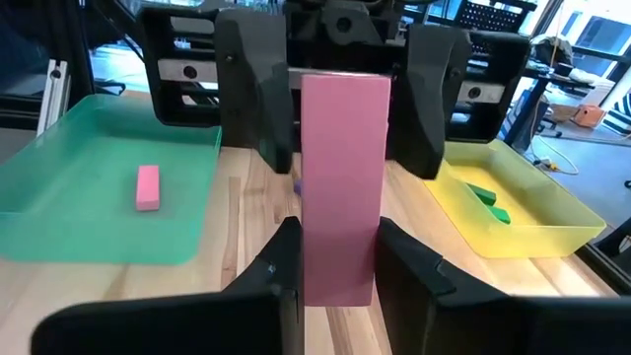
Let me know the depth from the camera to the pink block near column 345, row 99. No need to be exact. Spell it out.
Eight centimetres
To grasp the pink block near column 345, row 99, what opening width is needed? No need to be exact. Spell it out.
Two centimetres
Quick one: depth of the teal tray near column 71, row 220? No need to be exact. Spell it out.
Twenty-seven centimetres
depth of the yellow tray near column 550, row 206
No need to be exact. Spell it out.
Fifty-two centimetres
